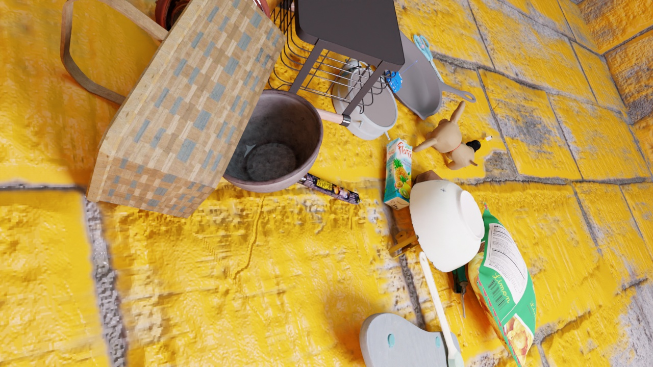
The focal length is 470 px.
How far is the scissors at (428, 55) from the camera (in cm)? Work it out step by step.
Edge pixels: (413, 36), (443, 81)
Physical size parallel to the image plane: about 12.5 cm
Apparent size = sqrt((443 - 413)^2 + (81 - 36)^2) = 54 px
Depth = focal length * physical size / apparent size = 470 * 12.5 / 54 = 108.8 cm
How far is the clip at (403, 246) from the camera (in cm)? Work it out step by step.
Edge pixels: (389, 252), (417, 235)
Physical size parallel to the image plane: about 5.3 cm
Apparent size = sqrt((417 - 389)^2 + (252 - 235)^2) = 33 px
Depth = focal length * physical size / apparent size = 470 * 5.3 / 33 = 75.5 cm
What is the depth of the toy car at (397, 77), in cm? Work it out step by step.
Edge pixels: (384, 74), (417, 62)
Physical size parallel to the image plane: about 6.5 cm
Apparent size = sqrt((417 - 384)^2 + (74 - 62)^2) = 35 px
Depth = focal length * physical size / apparent size = 470 * 6.5 / 35 = 87.3 cm
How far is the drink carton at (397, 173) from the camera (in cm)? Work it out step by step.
Edge pixels: (400, 138), (396, 209)
Physical size parallel to the image plane: about 12.4 cm
Apparent size = sqrt((400 - 396)^2 + (209 - 138)^2) = 71 px
Depth = focal length * physical size / apparent size = 470 * 12.4 / 71 = 82.1 cm
